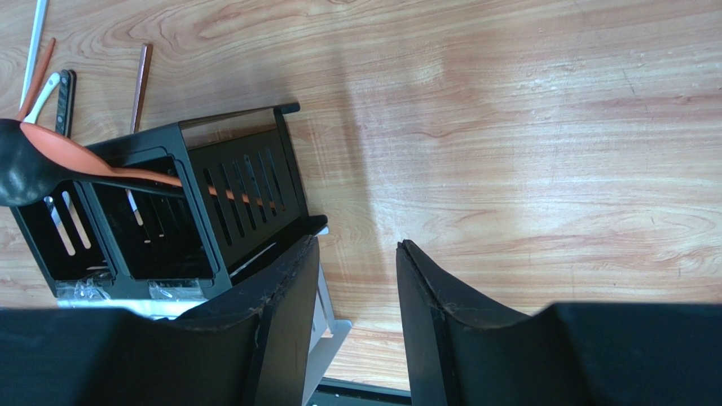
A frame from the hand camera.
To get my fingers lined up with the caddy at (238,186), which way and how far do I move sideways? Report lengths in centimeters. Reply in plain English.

Looks like 7.8 cm left.

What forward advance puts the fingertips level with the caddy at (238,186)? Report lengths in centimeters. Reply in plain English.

Roughly 7.9 cm.

